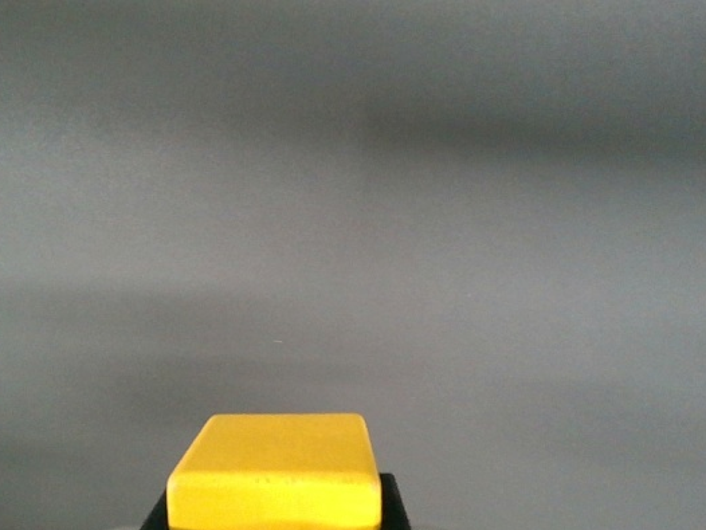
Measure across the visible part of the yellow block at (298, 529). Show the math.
True size ~ 4.9 cm
Opposite edges: (171, 529), (379, 529)
Size in the image = 379 - 171 = 208 px
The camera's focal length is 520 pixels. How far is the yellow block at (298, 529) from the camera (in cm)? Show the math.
Depth = focal length * true size / size in the image = 520 * 4.9 / 208 = 12.2 cm
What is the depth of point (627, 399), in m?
0.391
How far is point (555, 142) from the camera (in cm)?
35.8
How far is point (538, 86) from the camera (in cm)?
35.2
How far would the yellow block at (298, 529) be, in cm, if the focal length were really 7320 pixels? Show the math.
Depth = focal length * true size / size in the image = 7320 * 4.9 / 208 = 172.4 cm
